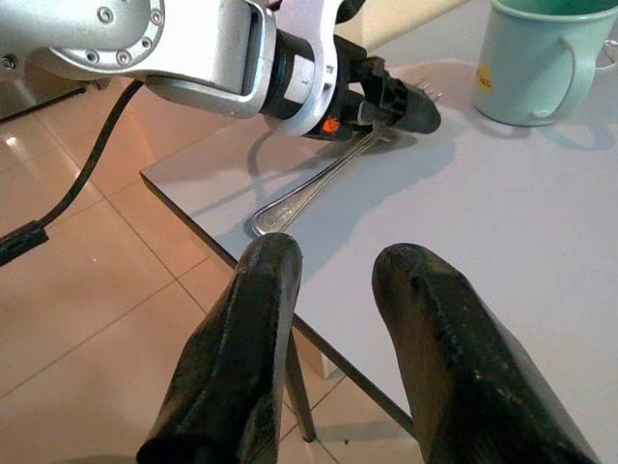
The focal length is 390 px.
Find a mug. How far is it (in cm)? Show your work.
Pixel: (531, 58)
Endpoints: (481, 50), (596, 67)
Size in the image = sqrt((596 - 481)^2 + (67 - 50)^2) = 116 px
Physical size ≈ 7.9 cm
Distance from the camera = focal length * physical size / size in the image = 390 * 7.9 / 116 = 26.6 cm
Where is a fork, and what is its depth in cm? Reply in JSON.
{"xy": [319, 185], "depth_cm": 28.1}
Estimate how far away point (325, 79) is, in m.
0.220
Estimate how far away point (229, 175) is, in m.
0.302
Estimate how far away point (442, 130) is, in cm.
31.2
